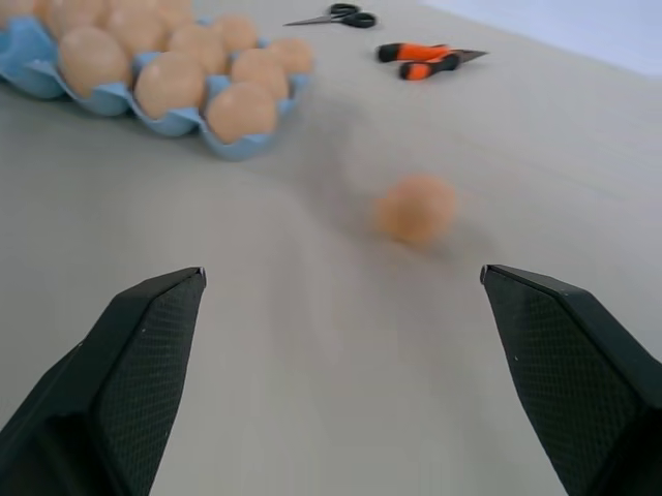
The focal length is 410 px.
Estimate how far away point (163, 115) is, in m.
0.28
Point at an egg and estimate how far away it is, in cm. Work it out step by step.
Position in the image: (171, 82)
Edge pixels: (134, 93), (205, 73)
Span in pixels = sqrt((205 - 134)^2 + (93 - 73)^2) = 74 px
Actual span: about 5.0 cm
Distance = focal length * actual span / span in pixels = 410 * 5.0 / 74 = 27.7 cm
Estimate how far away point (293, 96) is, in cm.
33.3
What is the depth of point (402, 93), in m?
0.43
